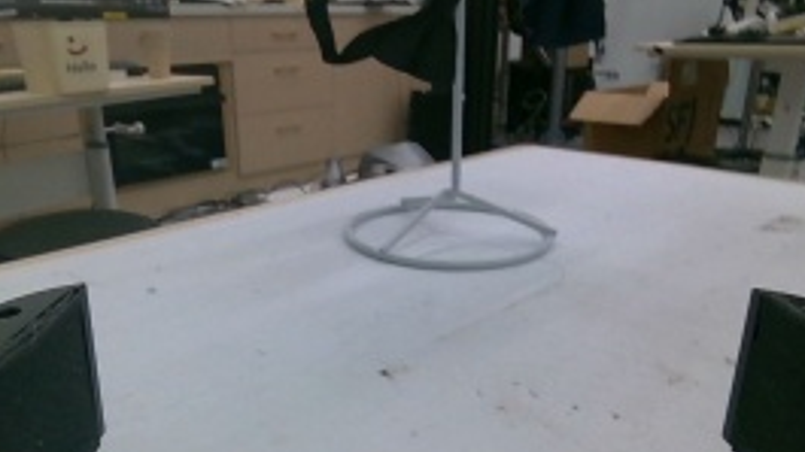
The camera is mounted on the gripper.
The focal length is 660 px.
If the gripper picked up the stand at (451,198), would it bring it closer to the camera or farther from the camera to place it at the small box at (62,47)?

Farther

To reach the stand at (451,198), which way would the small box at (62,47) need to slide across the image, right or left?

Right

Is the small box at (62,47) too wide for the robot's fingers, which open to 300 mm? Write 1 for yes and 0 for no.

0

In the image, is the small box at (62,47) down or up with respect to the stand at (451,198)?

Up

